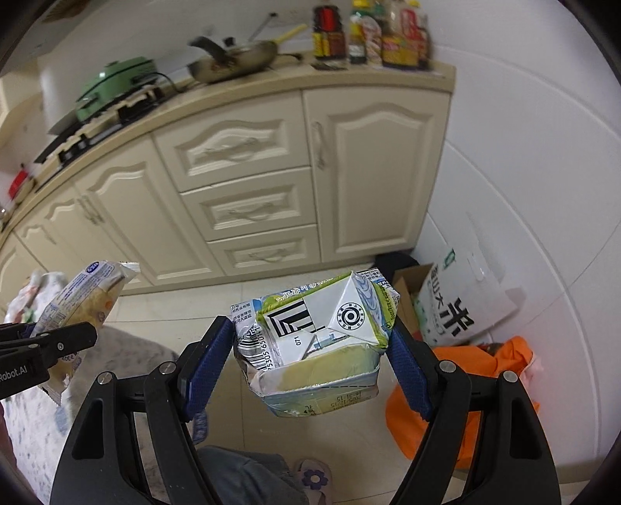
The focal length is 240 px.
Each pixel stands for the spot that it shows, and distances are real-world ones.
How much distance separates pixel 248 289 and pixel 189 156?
0.614 m

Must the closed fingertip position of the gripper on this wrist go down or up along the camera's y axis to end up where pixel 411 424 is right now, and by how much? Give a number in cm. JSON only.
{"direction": "down", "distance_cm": 32.4}

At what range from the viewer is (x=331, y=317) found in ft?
0.324

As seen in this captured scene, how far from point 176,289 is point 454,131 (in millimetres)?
1244

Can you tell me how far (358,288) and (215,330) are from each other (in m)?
0.065

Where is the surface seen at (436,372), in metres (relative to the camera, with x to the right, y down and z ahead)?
(0.043, 0.039, 0.063)

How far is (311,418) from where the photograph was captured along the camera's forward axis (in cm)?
65.3

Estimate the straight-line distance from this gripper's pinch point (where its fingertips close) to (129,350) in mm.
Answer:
359

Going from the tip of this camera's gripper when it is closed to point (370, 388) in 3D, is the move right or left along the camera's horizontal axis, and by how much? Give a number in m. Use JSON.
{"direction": "right", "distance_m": 0.029}

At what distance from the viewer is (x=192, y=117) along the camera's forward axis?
45.0 centimetres

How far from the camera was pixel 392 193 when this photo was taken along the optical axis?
704 millimetres

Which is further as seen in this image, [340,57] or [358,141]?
[340,57]

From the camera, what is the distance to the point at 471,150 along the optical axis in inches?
17.92

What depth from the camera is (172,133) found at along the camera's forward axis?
472 mm

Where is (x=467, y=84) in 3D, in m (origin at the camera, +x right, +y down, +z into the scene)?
(0.397, -0.417, 0.364)

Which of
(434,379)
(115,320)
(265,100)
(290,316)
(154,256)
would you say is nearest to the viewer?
(434,379)

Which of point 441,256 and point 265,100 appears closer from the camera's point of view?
point 265,100

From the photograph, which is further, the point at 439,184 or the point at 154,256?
the point at 154,256

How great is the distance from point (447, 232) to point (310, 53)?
0.908m

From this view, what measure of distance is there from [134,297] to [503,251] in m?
1.491

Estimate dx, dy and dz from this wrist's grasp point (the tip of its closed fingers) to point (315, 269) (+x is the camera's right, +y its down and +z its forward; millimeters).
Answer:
(44, 21, 867)

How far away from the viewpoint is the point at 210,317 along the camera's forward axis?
921 mm

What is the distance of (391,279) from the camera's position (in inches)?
35.28

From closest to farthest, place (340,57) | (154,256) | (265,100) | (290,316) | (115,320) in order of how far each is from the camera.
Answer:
1. (290,316)
2. (265,100)
3. (340,57)
4. (154,256)
5. (115,320)

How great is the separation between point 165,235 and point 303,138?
22.26 inches

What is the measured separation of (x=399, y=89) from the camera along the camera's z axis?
0.443 meters

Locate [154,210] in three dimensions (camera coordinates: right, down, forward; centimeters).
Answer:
(-47.8, -14.4, 64.3)
